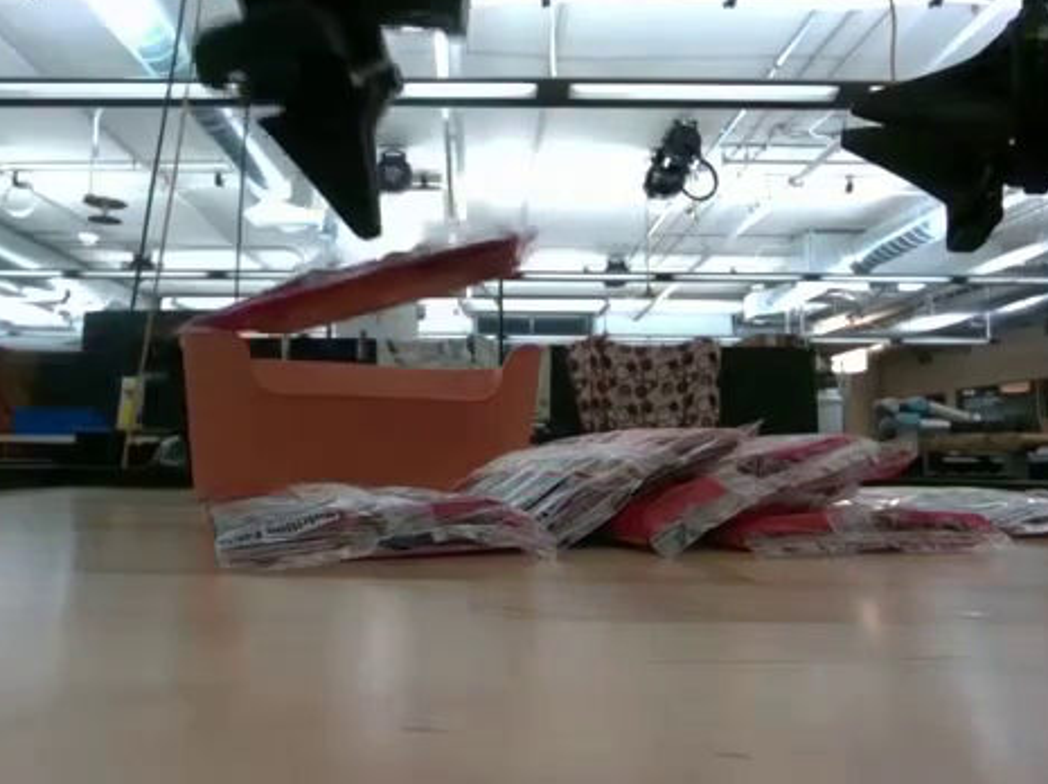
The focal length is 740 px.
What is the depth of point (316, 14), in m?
0.28
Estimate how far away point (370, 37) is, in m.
0.37
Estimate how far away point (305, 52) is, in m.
0.28
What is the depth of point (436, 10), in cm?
33.5
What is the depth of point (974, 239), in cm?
44.9
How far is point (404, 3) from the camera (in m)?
0.34
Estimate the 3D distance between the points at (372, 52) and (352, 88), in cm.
9.5
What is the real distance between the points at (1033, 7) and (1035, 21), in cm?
0.7
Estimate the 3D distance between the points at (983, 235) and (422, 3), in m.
0.36
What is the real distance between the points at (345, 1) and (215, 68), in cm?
8.3
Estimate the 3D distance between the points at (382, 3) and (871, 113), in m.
0.27
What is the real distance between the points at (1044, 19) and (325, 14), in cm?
38.6
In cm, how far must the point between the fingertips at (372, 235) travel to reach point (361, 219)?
1.2
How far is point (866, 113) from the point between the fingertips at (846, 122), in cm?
2.2
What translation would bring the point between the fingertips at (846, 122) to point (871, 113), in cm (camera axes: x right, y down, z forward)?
0.1, 0.3, -2.3
